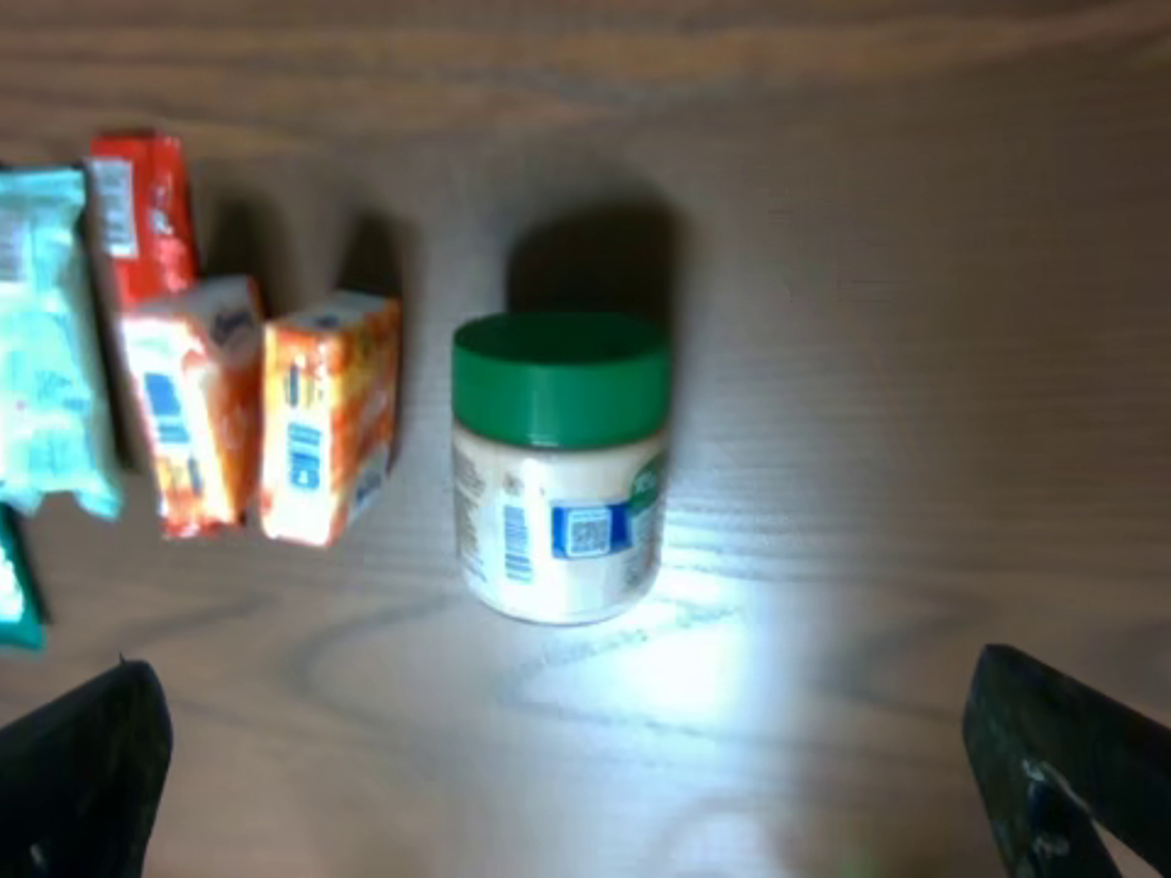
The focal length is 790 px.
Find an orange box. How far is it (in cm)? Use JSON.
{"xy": [333, 345], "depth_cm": 23.6}
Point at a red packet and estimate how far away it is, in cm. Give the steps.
Location: (137, 159)
Opposite edges: (102, 225), (188, 210)
Size in the image = √((188 − 102)² + (225 − 210)²) = 87 px
Real size ≈ 3.2 cm
Depth = focal length × real size ÷ size in the image = 790 × 3.2 ÷ 87 = 29.1 cm
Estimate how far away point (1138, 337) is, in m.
0.238
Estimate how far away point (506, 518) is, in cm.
22.7
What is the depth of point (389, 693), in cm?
35.0
